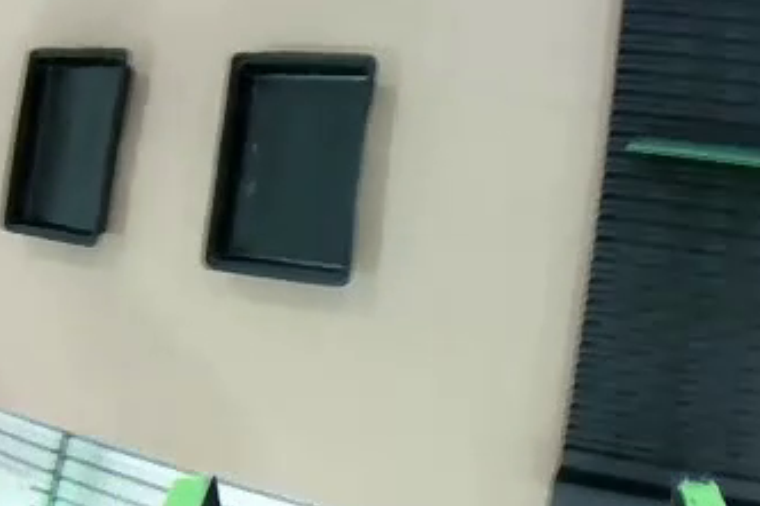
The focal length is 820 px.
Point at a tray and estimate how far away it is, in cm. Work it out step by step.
Position in the image: (291, 136)
Opposite edges: (219, 155), (360, 172)
Apparent span = √((360 − 219)² + (172 − 155)²) = 142 px
True span ≈ 12.6 cm
Depth = focal length × true span / apparent span = 820 × 12.6 / 142 = 72.8 cm
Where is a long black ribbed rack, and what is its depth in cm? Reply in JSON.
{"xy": [715, 227], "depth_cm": 57.4}
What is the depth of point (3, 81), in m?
0.807
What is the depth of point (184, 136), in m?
0.733
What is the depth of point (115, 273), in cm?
75.6
